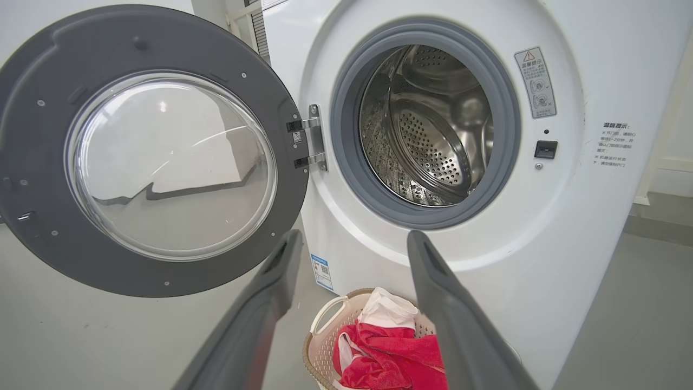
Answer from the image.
Q: How big is the depth gap between the spot at <171, 102> and the spot at <601, 121> (meters)? Leave out the unit.
A: 0.122
Q: distance from camera to the spot at <309, 183> (meters)? Leave out the unit.
A: 0.637
Q: I'm trying to tell which is farther from the camera, the spot at <156, 53> or the spot at <597, 150>.
A: spot at <156, 53>
Q: Depth of the spot at <590, 112> from the viewer (meters)? Leave out the unit.
A: 0.274
Q: Work out how far the spot at <106, 314> is from the camera's viewpoint. Give it in meters. Leave out the unit.
A: 0.816
Q: Using depth, how far is the spot at <590, 112> from the spot at <106, 314> (meters)? Leave out the unit.
A: 1.230
Q: Judging from the image, how far is the spot at <171, 102> from the spot at <597, 150> (meters)? Leave out the unit.
A: 0.560
